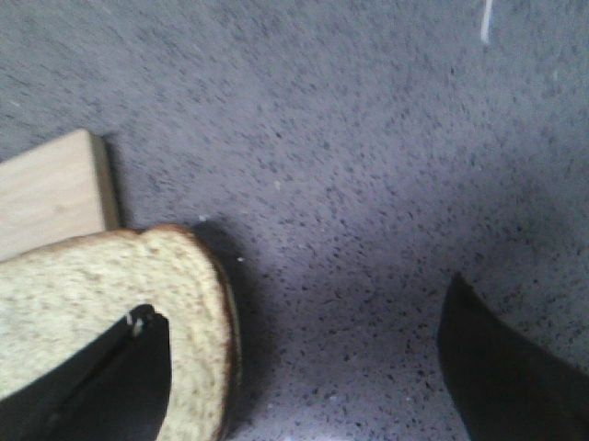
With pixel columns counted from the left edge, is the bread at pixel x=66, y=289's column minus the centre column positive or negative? negative
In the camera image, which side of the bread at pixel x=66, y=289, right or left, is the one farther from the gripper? left
